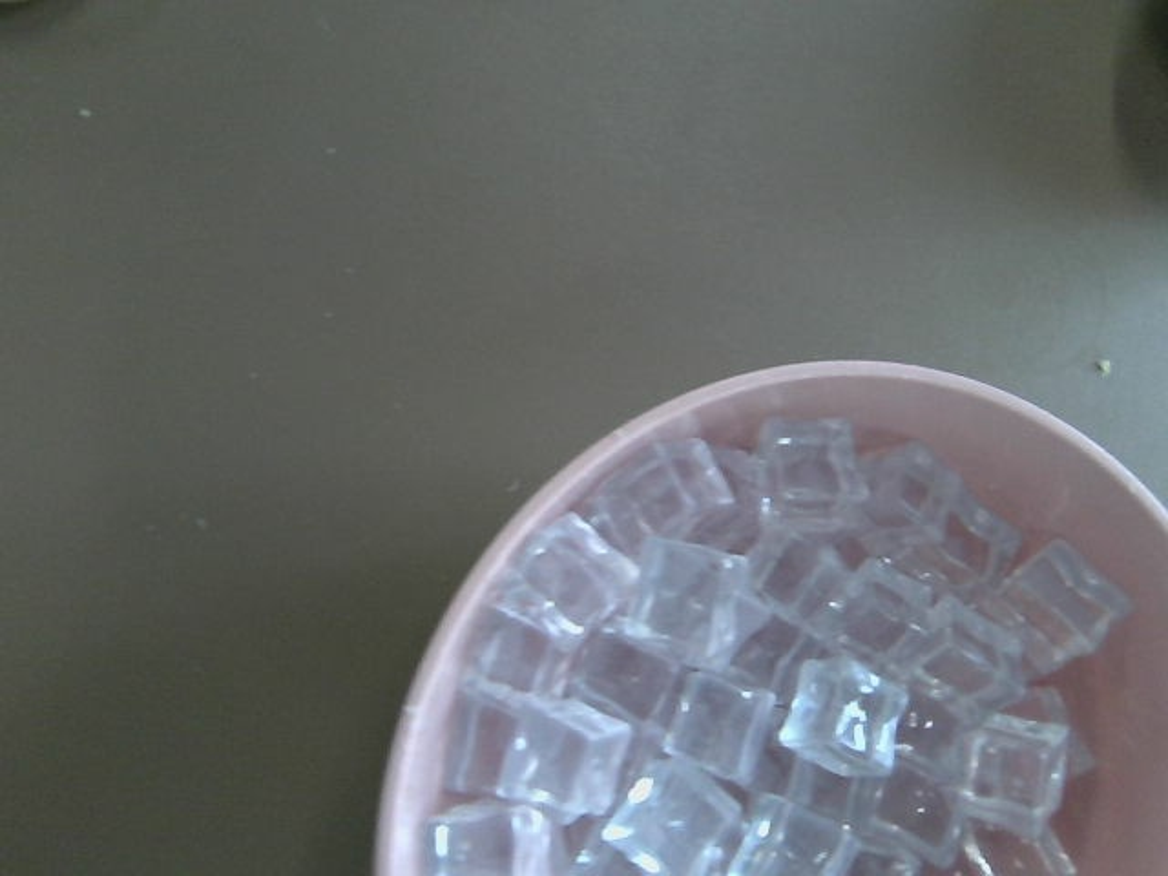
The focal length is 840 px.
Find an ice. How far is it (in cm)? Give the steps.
Position in the image: (845, 710)
Edges: (829, 768), (862, 666)
Size in pixels = √((862 − 829)² + (768 − 666)²) = 107 px
True size ≈ 2.7 cm
Depth = focal length × true size ÷ size in pixels = 840 × 2.7 ÷ 107 = 21.2 cm
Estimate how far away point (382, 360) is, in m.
0.268
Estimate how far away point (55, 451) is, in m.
0.251
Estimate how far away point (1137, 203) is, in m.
0.316
